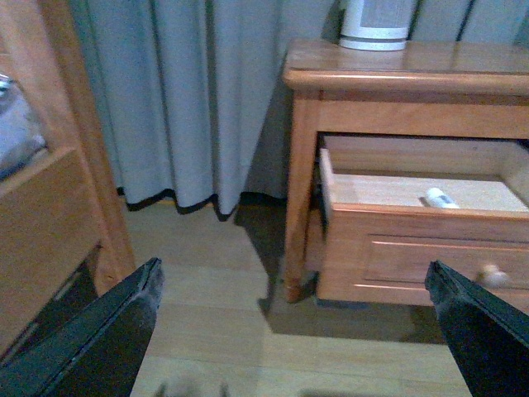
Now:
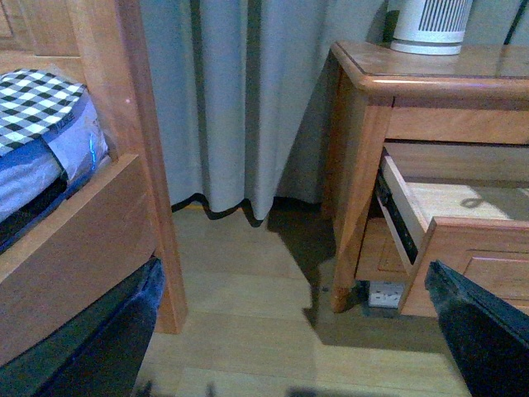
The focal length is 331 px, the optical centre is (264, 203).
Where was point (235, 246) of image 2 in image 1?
[204, 242]
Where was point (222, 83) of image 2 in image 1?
[183, 80]
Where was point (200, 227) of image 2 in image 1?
[168, 225]
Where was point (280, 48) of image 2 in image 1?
[239, 46]
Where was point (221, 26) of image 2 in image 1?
[178, 24]
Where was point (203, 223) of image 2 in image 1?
[172, 218]
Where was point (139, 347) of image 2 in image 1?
on the gripper
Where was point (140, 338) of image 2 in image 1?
on the gripper
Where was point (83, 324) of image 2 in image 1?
on the gripper
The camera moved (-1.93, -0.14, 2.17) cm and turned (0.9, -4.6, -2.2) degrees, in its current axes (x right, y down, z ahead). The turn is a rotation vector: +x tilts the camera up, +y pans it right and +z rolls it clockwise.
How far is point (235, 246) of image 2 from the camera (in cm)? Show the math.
In image 1: (204, 242)
Lens distortion: small
Without the rotation = (204, 242) rotated by (-0.9, 4.6, 2.2) degrees = (229, 245)
Disparity in x = 229 − 235 = -6 px, too small to triangulate
Depth ≈ 89.0 cm
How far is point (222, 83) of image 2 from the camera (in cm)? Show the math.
In image 1: (183, 80)
Lens distortion: small
Without the rotation = (183, 80) rotated by (-0.9, 4.6, 2.2) degrees = (216, 85)
Disparity in x = 216 − 222 = -6 px, too small to triangulate
Depth ≈ 76.2 cm
